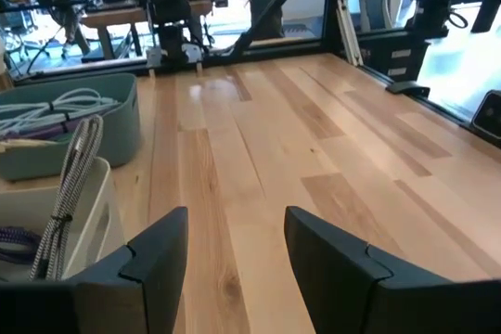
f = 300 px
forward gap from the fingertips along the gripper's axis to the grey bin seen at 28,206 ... 5.7 inches
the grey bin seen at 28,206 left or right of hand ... left
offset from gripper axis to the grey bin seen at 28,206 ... 6.9 inches left / 2.6 inches down
